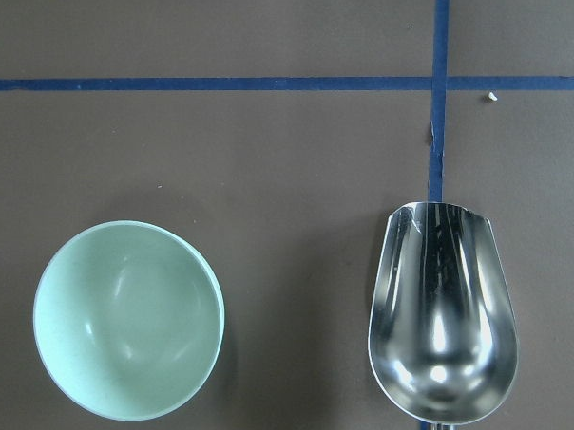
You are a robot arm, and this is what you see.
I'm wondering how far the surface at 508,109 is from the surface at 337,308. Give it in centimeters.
19.5 cm
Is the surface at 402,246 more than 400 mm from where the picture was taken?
no
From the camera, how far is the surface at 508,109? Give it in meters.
0.321 m
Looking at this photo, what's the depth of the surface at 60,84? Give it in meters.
0.366 m
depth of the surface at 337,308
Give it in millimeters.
336 mm
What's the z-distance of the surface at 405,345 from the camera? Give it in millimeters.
304 mm
